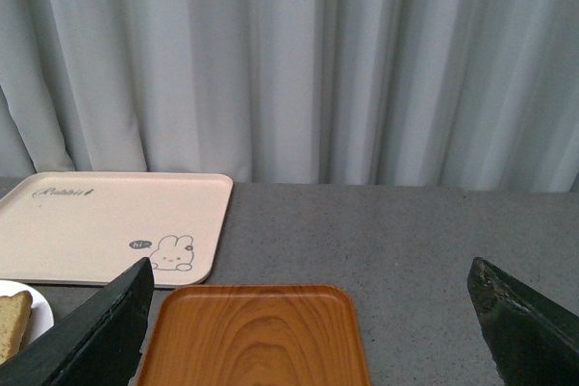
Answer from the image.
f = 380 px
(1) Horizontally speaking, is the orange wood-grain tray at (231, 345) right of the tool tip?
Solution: nope
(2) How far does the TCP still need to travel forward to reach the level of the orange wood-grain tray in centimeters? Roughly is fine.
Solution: 18
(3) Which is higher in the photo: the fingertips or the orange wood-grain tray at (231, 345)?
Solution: the fingertips
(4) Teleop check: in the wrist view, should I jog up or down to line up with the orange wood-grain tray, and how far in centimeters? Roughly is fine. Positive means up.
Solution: -28
